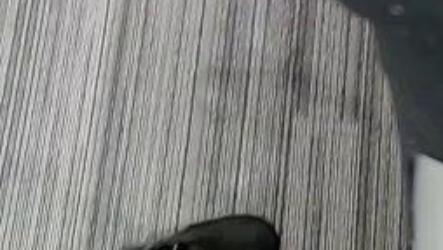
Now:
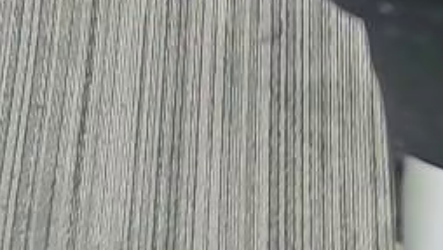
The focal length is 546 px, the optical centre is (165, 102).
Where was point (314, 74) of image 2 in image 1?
[50, 21]
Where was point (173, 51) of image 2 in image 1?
out of view
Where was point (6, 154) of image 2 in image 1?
out of view
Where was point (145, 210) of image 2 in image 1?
out of view
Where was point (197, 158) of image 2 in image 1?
out of view
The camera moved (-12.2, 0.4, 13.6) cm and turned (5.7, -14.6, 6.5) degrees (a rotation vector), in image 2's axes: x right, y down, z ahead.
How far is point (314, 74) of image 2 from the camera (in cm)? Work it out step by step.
In image 1: (50, 21)
Lens distortion: small
With the camera's turn undone = (50, 21) rotated by (-5.7, 14.6, -6.5) degrees = (186, 83)
Shift in x = 186 - 314 = -128 px
Pixels from centre = 186 - 165 = 21 px
Depth = (focal length · move right - pixels from centre · move ahead) / shift = (546 · (-12.2) - 21 · 13.6) / (-128) = (-6661.2 - 285.6) / (-128) = -6946.8 / (-128) = 54.3 cm
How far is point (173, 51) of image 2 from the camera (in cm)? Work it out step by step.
In image 1: out of view, so can't triangulate
Estimated depth ≈ 59.8 cm
